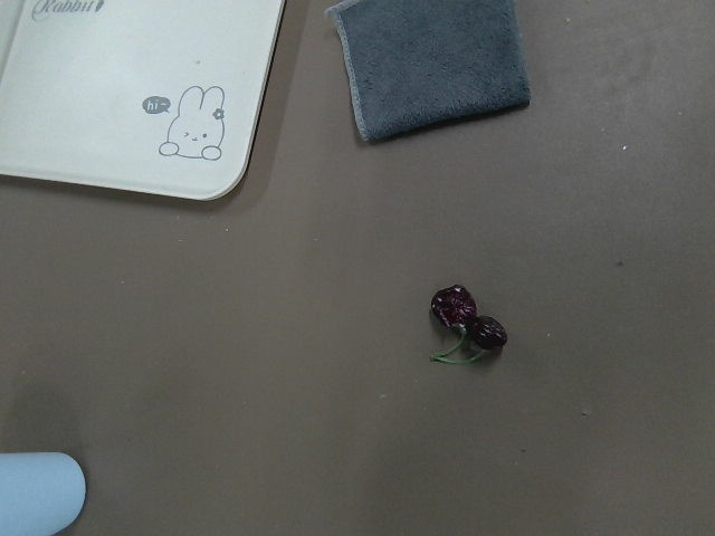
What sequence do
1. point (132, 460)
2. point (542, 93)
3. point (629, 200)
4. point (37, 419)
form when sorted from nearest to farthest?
point (629, 200) < point (542, 93) < point (132, 460) < point (37, 419)

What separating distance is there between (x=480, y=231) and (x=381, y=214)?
2.80 inches

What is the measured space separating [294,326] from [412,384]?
9.5 centimetres

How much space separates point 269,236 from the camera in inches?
15.47

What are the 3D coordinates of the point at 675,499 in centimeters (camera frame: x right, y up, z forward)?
(18.1, -13.3, 29.4)

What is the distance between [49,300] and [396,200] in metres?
0.31

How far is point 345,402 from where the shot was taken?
35.5 centimetres

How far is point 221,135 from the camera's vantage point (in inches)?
16.42

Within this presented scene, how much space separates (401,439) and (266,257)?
0.537 ft

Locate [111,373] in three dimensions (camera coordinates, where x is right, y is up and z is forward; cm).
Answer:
(-19.7, -8.5, 41.0)

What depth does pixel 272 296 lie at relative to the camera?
1.259 feet

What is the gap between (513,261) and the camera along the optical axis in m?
0.34

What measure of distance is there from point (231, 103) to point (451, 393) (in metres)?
0.28

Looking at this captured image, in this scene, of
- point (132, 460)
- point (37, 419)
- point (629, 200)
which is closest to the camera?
point (629, 200)

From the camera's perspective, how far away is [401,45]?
379 mm

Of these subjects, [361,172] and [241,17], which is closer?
[361,172]

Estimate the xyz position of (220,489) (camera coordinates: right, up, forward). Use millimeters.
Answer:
(-99, -159, 369)

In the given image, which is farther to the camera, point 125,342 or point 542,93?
point 125,342

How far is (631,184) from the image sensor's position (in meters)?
0.33

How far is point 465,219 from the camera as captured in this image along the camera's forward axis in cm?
35.5

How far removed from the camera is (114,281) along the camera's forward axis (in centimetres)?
42.5

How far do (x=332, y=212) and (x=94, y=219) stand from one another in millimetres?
214

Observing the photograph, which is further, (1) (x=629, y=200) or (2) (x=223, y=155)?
(2) (x=223, y=155)
